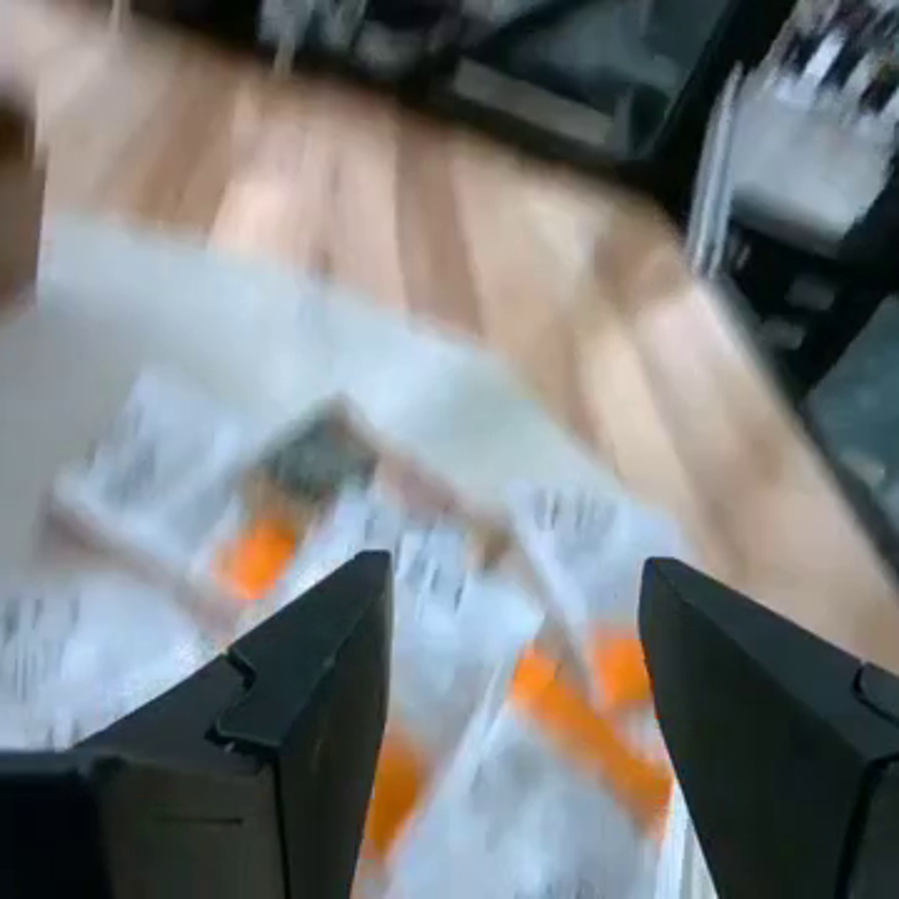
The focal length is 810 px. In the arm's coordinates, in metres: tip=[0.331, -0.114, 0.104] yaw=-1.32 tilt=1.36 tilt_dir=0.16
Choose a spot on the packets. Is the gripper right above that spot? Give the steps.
Packets: pixel (333, 535)
Where the gripper would land: below the image
Error right in the image ≈ -0.017 m
Error up in the image ≈ 0.102 m
Image right, in the arm's axes = (cos(yaw), sin(yaw)) = (cos(-1.32), sin(-1.32)) = (0.248, -0.969)
Image up, in the arm's axes = (-sin(yaw), cos(yaw)) = (0.969, 0.248)
Move = error right × image right + error up × image up = -0.017 × (0.248, -0.969) + 0.102 × (0.969, 0.248) = (0.095, 0.042) m
Goal = tip + move = (0.331, -0.114) + (0.095, 0.042) = (0.426, -0.072) m
Distance to move = √(0.095² + 0.042²) = 0.104 m
Lined up (within 0.02 m)? 0.104 ≥ 0.02, so no
